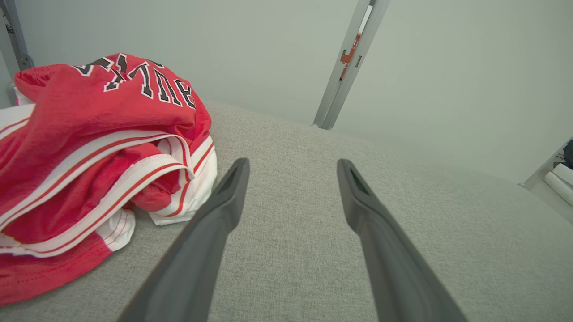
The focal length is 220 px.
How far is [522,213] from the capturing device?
40.5 centimetres

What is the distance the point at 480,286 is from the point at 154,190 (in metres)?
0.355

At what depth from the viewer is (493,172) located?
2.943ft

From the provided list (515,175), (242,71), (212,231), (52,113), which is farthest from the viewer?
(515,175)

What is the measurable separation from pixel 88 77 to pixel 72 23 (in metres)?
0.704

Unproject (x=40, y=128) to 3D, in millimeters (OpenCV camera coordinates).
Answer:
(-167, -17, 141)

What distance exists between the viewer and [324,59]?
2.176ft

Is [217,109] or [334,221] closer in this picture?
[334,221]

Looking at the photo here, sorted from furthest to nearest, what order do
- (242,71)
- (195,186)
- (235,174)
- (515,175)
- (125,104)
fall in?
(515,175), (242,71), (195,186), (125,104), (235,174)

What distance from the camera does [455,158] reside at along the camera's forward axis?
859mm

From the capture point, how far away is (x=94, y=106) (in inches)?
6.46

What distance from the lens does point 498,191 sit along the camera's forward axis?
0.459 meters

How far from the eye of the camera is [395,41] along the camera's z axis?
0.634 meters

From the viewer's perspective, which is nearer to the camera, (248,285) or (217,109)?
(248,285)

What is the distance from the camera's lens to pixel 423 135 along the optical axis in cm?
80.4

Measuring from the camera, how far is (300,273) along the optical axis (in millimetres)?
198

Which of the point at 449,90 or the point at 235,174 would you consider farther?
the point at 449,90

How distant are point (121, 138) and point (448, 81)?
0.871m

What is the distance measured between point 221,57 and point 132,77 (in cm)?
48.8

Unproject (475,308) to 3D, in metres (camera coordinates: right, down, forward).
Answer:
(0.196, 0.161, 0.213)

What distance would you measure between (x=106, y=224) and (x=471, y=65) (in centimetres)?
94.1

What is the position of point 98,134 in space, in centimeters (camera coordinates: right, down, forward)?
(-15.2, -1.6, 17.4)

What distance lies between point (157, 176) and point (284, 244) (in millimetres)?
131
